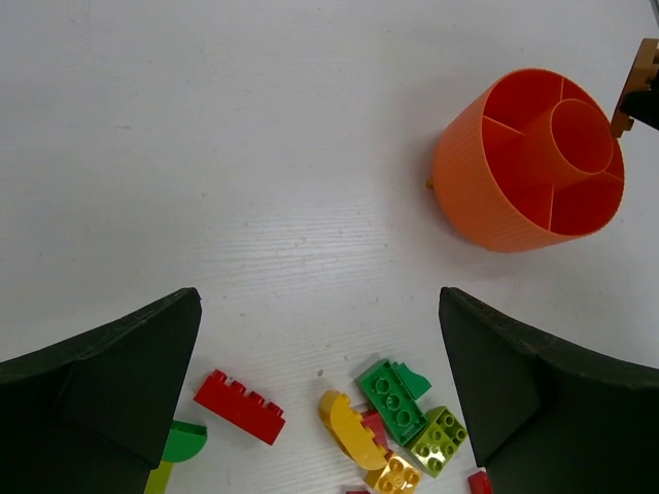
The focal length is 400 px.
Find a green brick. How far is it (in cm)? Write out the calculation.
Location: (381, 385)
Opposite edges: (369, 367), (414, 435)
Size in the image = √((414 − 369)² + (435 − 367)²) = 82 px
Physical size ≈ 6.8 cm
Distance = focal length × physical size / size in the image = 400 × 6.8 / 82 = 33.2 cm
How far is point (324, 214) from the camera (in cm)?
35.6
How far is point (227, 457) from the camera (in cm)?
29.4
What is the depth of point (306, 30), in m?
0.389
